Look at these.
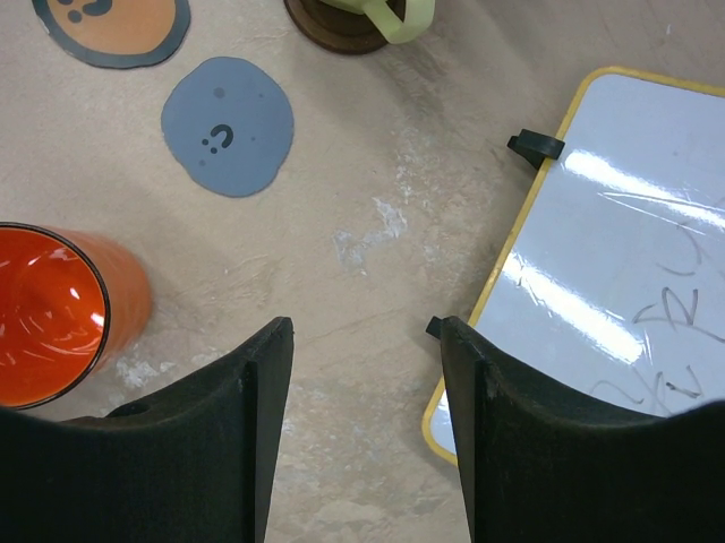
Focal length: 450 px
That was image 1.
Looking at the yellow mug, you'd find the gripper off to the left in this shot.
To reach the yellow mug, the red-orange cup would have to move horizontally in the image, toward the right.
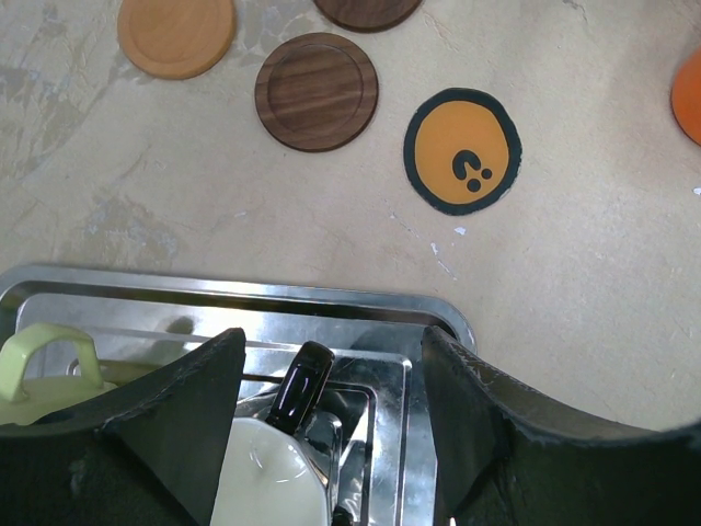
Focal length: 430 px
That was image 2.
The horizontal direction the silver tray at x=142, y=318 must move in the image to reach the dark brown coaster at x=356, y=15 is right.
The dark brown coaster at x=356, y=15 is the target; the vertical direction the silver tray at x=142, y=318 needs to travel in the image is up.
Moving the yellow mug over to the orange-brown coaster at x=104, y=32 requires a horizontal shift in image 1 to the left.
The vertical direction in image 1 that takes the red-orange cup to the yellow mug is up.
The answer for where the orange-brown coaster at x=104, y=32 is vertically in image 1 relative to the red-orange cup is up.
